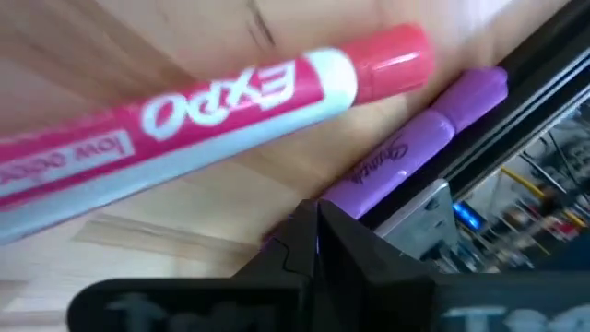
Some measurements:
Fingertips to the black metal rail at 516,120, what's the distance? I need it in mm. A rough figure will do. Digits only.
94

Fingertips to the pink Expo marker at 212,101, what's the distance? I need it in mm. A rough figure will do. Digits only.
65

Fingertips to the purple marker at 416,138, what's the distance? I need it in mm. A rough figure will do. Digits only.
45

